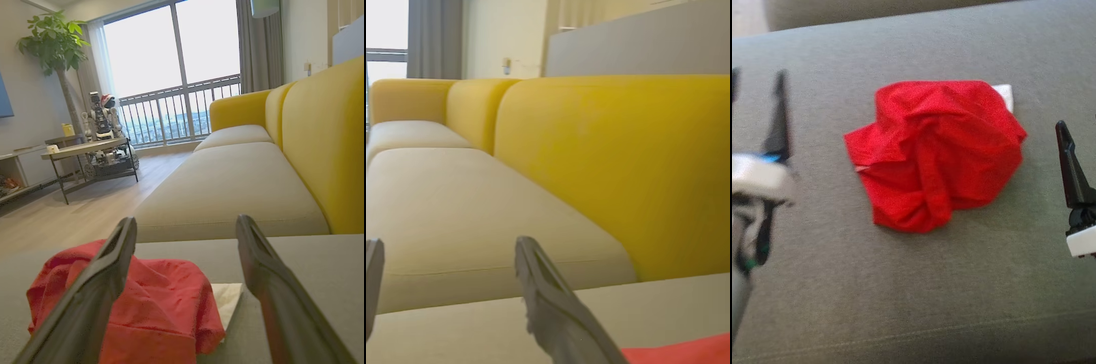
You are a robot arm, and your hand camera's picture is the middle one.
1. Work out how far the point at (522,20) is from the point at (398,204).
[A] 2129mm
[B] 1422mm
[B] 1422mm
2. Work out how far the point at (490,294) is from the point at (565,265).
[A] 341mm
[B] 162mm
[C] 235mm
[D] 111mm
[B] 162mm
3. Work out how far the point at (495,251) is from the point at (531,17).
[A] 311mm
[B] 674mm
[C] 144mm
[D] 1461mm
[D] 1461mm
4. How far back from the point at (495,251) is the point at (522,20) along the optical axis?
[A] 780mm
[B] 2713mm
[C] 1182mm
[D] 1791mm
[C] 1182mm
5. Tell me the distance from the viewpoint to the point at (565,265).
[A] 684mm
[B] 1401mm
[A] 684mm
